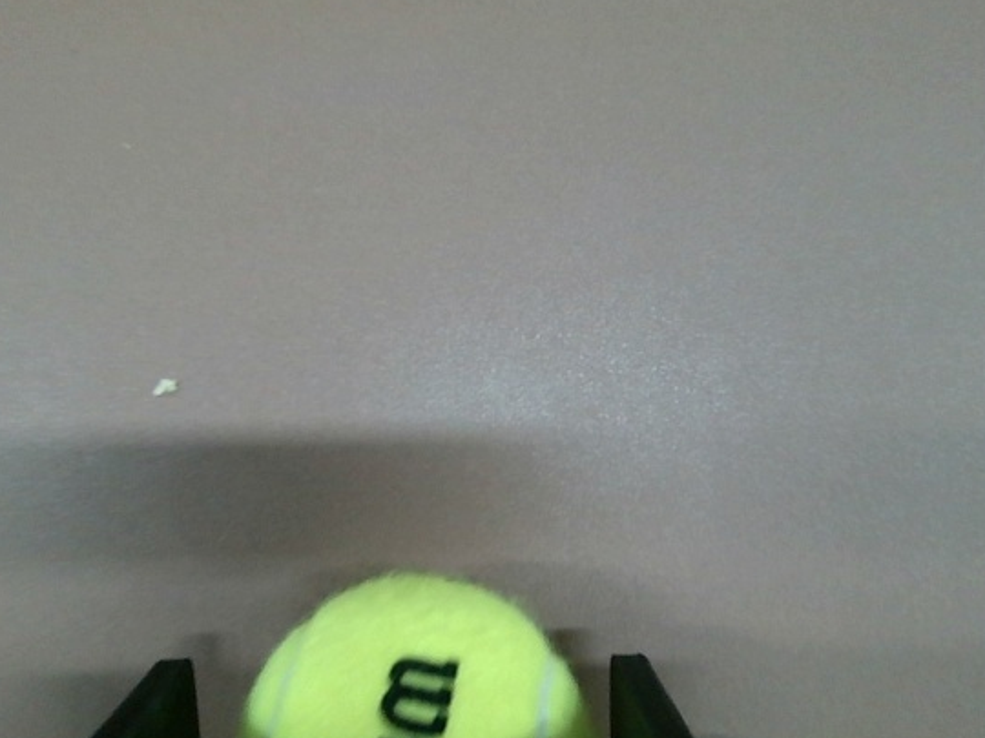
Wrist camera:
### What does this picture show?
It shows a yellow-green tennis ball with black lettering between two dark gripper fingers, above or on a plain grey surface.

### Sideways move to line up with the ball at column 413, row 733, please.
right by 0.4 centimetres

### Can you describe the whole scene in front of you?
A plain grey surface fills most of the view, with a soft shiny patch of light and a dark shadow across it. At the bottom, a bright yellow-green tennis ball with a black marking sits between the two dark tips of my gripper. A tiny pale scrap lies on the surface towards the left.

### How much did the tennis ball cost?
I can't tell the tennis ball's price from this photo.

